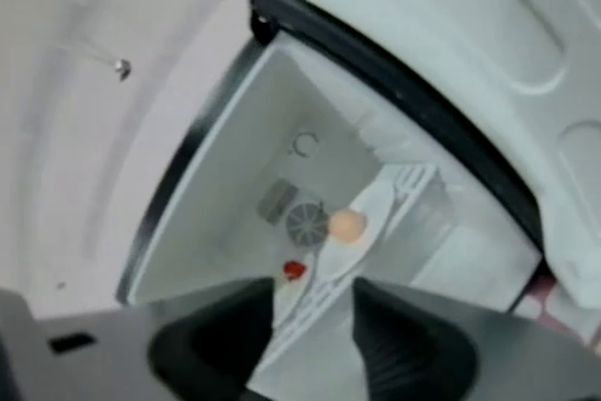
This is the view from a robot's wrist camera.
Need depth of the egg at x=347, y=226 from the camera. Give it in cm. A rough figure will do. around 24 centimeters
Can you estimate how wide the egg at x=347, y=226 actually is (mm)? around 41 millimeters
